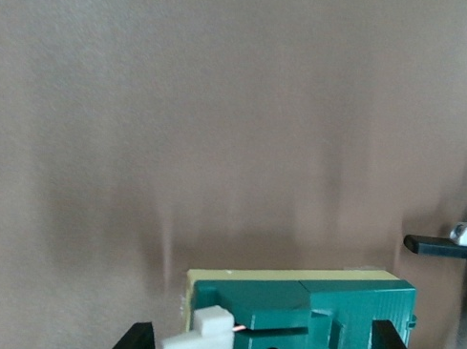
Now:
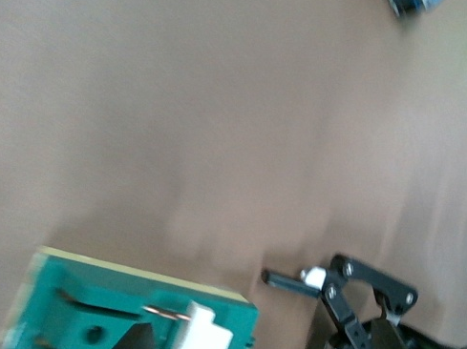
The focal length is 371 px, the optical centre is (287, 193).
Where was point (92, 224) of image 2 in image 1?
[226, 236]
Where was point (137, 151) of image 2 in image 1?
[250, 147]
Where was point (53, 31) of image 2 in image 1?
[135, 41]
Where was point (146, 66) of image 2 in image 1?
[236, 49]
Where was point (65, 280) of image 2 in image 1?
[226, 306]
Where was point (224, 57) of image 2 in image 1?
[315, 10]
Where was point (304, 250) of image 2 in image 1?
[442, 206]
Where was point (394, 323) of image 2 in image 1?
out of view
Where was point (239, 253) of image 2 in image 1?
[376, 227]
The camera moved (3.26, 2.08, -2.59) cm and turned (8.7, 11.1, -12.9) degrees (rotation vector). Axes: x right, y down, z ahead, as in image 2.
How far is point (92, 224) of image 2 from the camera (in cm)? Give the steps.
In image 1: (226, 236)
Lens distortion: small
With the camera's turn undone = (226, 236) rotated by (-8.7, -11.1, 12.9) degrees = (131, 274)
Disparity in y = 274 - 224 = 50 px
Pixels from centre = 274 - 193 = 81 px
Depth = (focal length * move down - pixels from centre * move ahead) / disparity = (371 * 2.08 - 81 * (-2.59)) / 50 = (771.68 - (-209.79)) / 50 = 981.47 / 50 = 19.6 cm
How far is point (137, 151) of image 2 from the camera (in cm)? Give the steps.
In image 1: (250, 147)
Lens distortion: small
With the camera's turn undone = (250, 147) rotated by (-8.7, -11.1, 12.9) degrees = (182, 187)
Disparity in x = 182 - 137 = 45 px
Pixels from centre = 182 - 287 = -105 px
Depth = (focal length * move right - pixels from centre * move ahead) / disparity = (371 * 3.26 - (-105) * (-2.59)) / 45 = (1209.46 - 271.95) / 45 = 937.51 / 45 = 20.8 cm
